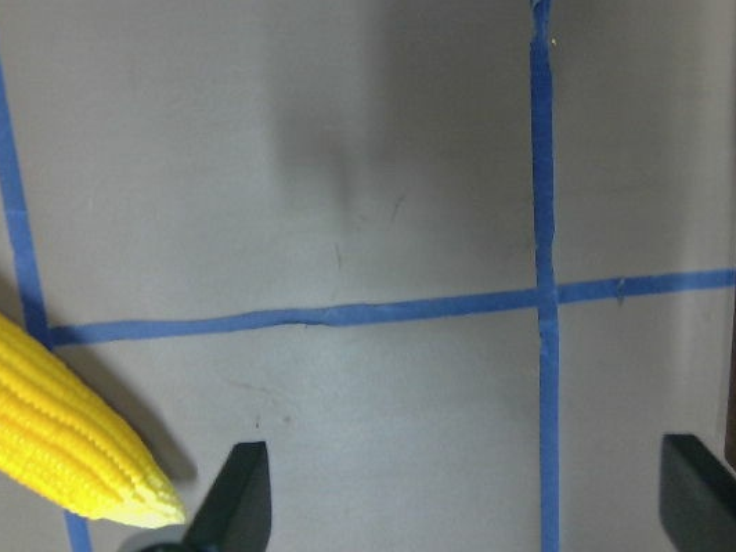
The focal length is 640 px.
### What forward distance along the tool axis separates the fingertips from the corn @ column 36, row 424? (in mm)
103

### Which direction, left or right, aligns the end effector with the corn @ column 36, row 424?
left

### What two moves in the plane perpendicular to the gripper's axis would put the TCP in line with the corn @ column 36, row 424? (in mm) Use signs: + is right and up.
(-170, -39)

